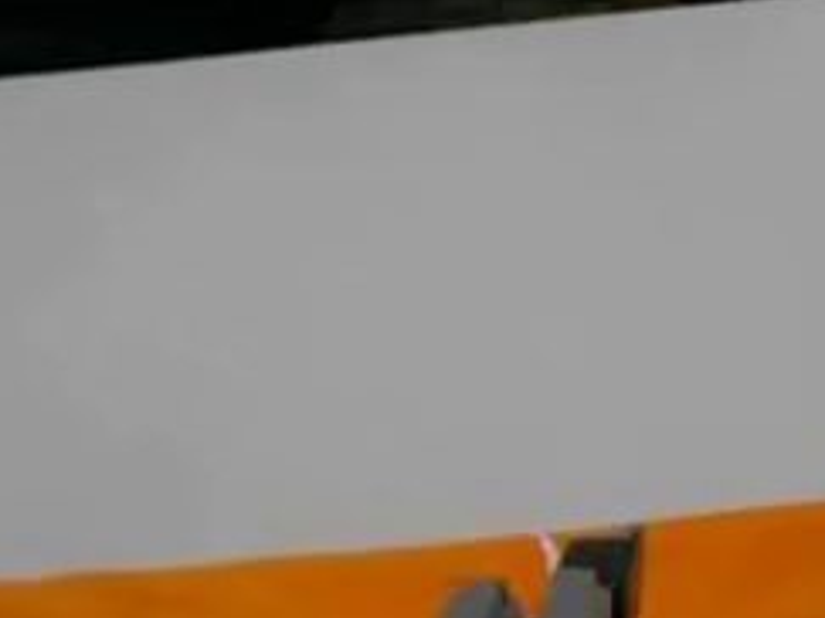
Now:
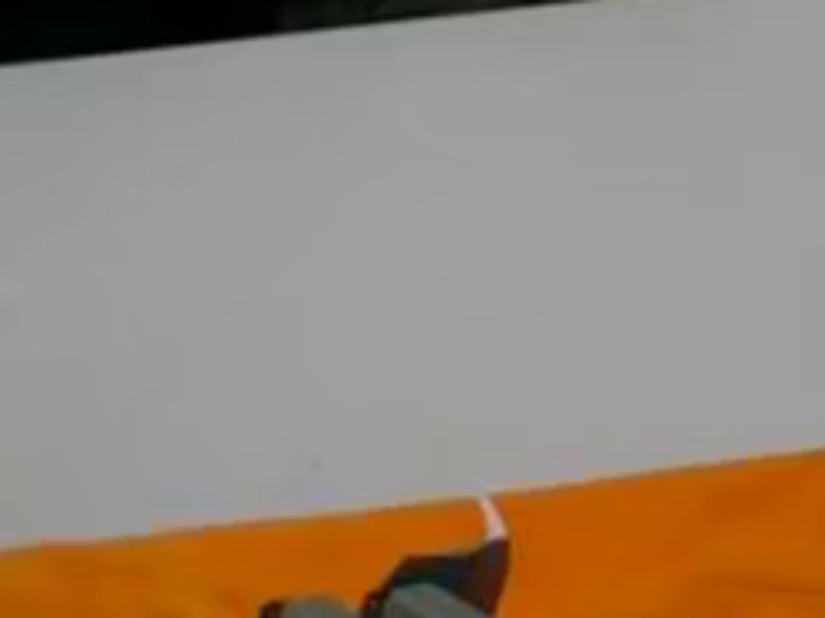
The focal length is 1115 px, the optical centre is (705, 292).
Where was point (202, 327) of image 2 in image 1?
[257, 347]
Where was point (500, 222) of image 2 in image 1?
[559, 242]
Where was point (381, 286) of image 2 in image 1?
[438, 308]
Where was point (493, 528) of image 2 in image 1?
[554, 566]
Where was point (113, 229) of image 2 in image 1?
[169, 242]
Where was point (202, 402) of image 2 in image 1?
[256, 425]
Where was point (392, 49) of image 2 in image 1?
[447, 59]
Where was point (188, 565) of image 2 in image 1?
[243, 598]
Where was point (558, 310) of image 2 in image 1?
[618, 336]
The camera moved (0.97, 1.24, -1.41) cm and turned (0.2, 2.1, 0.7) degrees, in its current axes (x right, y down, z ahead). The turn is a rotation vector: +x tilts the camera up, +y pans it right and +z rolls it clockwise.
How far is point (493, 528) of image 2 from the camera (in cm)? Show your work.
In image 1: (554, 566)
Lens distortion: small
Without the rotation = (554, 566) rotated by (-0.2, -2.1, -0.7) degrees = (515, 574)
Shift in y = 574 − 528 = 46 px
Pixels from centre = 574 − 292 = 282 px
Depth = (focal length × move down − pixels from centre × move ahead) / shift = (1115 × 1.24 − 282 × (-1.41)) / 46 = (1382.6 − (-397.62)) / 46 = 1780.22 / 46 = 38.7 cm
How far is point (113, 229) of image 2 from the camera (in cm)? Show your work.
In image 1: (169, 242)
Lens distortion: small
Without the rotation = (169, 242) rotated by (-0.2, -2.1, -0.7) degrees = (117, 252)
Shift in y = 252 − 229 = 23 px
Pixels from centre = 252 − 292 = -40 px
Depth = (focal length × move down − pixels from centre × move ahead) / shift = (1115 × 1.24 − (-40) × (-1.41)) / 23 = (1382.6 − 56.4) / 23 = 1326.2 / 23 = 57.7 cm
